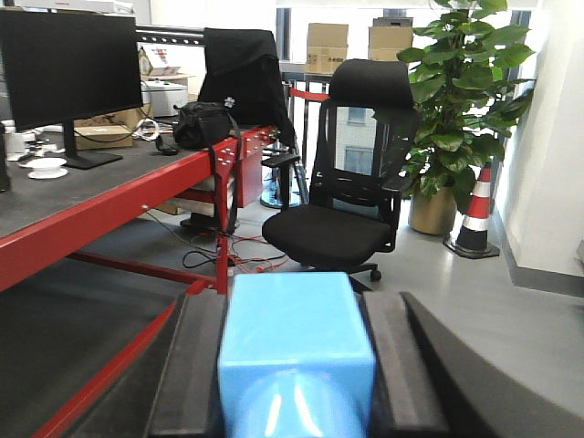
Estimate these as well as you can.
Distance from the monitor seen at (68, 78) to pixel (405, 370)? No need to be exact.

1.5 m

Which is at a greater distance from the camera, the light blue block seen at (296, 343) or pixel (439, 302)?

Pixel (439, 302)

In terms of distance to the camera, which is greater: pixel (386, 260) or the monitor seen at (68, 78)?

Pixel (386, 260)

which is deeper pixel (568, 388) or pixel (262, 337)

Pixel (568, 388)

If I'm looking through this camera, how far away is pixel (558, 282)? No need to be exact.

2.1 m

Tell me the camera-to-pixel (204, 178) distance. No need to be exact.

1.6 m

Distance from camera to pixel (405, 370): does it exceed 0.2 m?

No

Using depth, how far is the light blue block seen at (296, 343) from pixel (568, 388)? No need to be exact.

1.8 m

